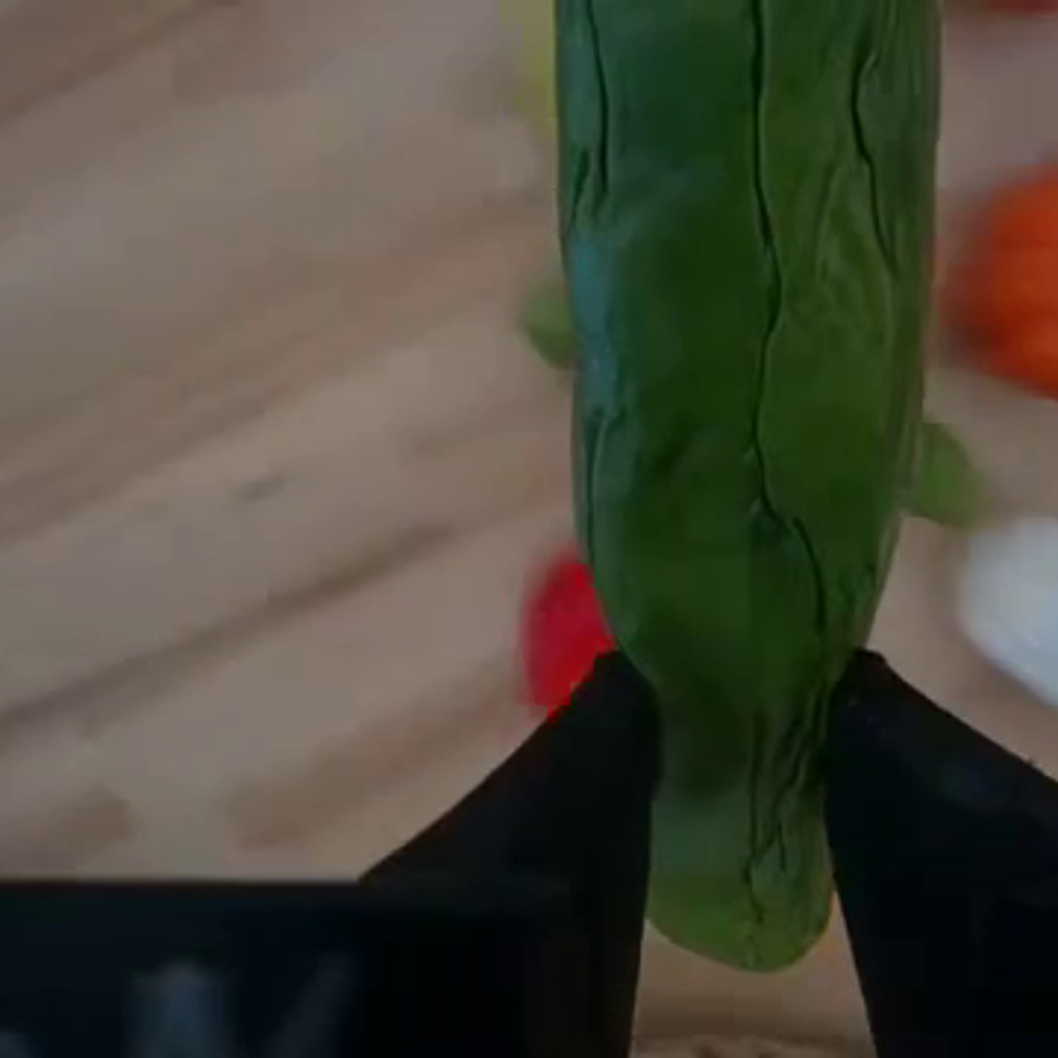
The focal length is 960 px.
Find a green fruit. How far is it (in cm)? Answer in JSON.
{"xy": [747, 104], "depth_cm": 7.8}
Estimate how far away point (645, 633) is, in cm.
9.8
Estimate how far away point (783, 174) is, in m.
0.080
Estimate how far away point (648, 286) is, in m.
0.085
